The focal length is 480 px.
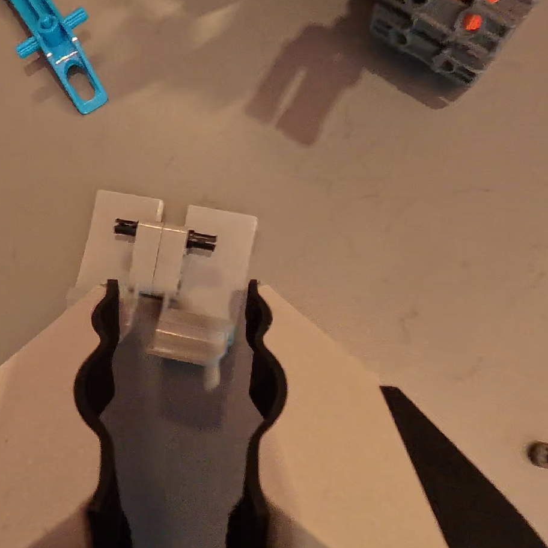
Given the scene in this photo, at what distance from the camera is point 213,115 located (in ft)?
0.58

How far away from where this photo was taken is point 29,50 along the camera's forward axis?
0.539ft

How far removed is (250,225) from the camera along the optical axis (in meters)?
0.17

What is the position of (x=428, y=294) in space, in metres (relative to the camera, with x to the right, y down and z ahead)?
(0.046, 0.008, 0.167)

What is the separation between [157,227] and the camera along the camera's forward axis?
0.494 ft

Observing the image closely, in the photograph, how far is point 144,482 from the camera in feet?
0.47

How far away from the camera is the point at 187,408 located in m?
0.15

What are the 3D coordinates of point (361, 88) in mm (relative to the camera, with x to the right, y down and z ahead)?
(27, -62, 185)

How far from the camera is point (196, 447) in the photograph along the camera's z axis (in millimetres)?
147

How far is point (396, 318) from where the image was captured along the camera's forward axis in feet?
0.54

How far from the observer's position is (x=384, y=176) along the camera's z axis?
0.18 metres
